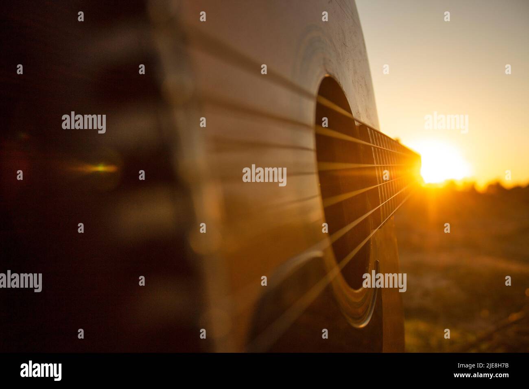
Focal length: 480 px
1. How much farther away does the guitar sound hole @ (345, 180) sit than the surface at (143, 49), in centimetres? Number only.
12.6
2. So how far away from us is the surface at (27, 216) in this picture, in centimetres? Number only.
10.8
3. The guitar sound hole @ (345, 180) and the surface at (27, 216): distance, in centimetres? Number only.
15.0
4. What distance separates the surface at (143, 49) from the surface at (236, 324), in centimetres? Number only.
6.3
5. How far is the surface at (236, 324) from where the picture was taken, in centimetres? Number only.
10.7
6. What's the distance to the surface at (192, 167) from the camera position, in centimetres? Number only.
10.2
